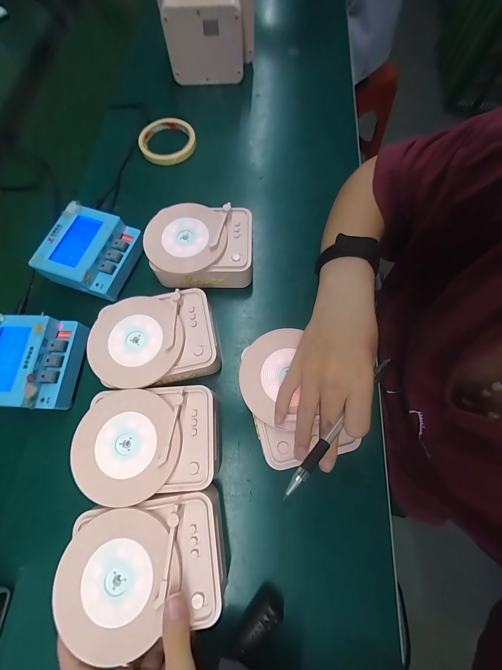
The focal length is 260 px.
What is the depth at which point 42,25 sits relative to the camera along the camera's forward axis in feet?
2.23

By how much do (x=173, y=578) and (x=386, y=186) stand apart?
41.8cm

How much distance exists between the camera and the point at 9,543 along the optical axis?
300 millimetres

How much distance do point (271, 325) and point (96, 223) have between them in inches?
10.32

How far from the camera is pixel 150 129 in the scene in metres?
0.44

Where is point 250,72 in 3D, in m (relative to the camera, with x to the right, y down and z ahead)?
(0.000, -0.515, 0.510)

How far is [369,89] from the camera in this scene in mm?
893

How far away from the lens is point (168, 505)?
0.770 feet

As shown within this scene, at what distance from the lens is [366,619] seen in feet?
0.80

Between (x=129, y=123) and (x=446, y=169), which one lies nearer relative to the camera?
(x=446, y=169)

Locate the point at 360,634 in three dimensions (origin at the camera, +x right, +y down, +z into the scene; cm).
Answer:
(9.9, 27.2, 23.6)

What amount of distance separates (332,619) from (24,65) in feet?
4.21

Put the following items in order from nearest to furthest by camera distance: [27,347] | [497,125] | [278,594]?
[497,125] < [278,594] < [27,347]

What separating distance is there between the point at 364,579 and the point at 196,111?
73.0 centimetres

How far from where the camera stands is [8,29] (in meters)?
0.64

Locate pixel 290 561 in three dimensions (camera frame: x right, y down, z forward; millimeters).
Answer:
(40, 229, 263)

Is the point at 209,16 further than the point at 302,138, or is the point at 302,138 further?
the point at 302,138

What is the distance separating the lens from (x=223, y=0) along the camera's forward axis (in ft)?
1.34

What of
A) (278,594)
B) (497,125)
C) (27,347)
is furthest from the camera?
(27,347)

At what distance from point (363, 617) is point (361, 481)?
0.371ft

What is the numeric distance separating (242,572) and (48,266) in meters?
0.40

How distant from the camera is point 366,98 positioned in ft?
3.03

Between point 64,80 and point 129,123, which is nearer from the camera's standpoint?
point 129,123
